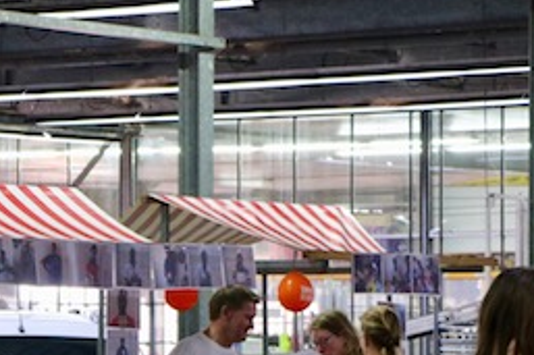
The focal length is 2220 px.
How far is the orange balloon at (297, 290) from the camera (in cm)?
1330.5
